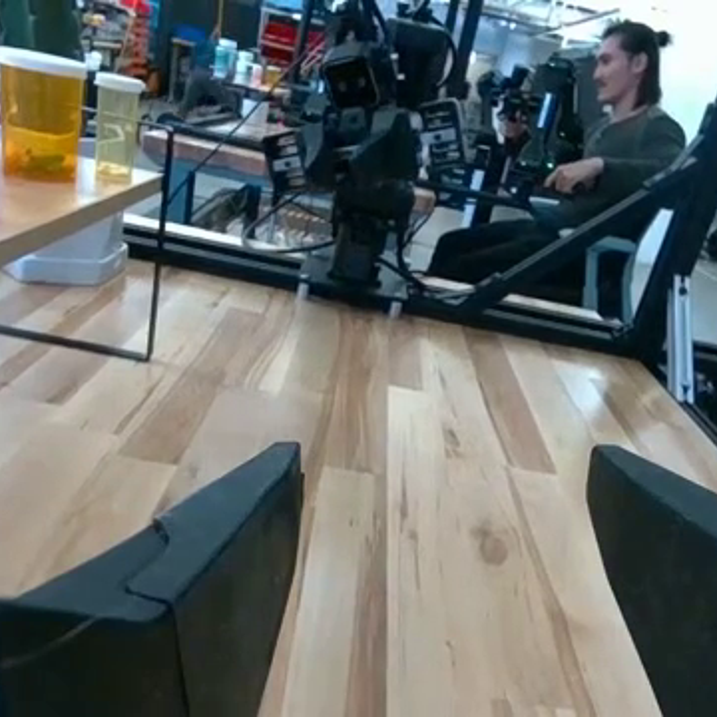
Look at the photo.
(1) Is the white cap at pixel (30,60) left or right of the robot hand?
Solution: Left.
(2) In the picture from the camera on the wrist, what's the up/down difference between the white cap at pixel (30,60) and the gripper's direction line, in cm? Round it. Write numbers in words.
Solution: Nine centimetres up.
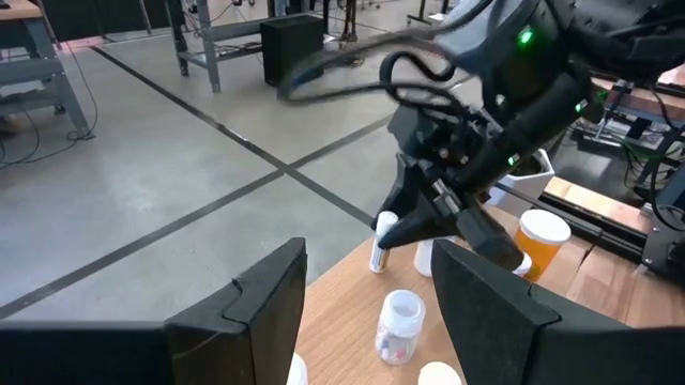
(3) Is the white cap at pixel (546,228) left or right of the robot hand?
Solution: Right.
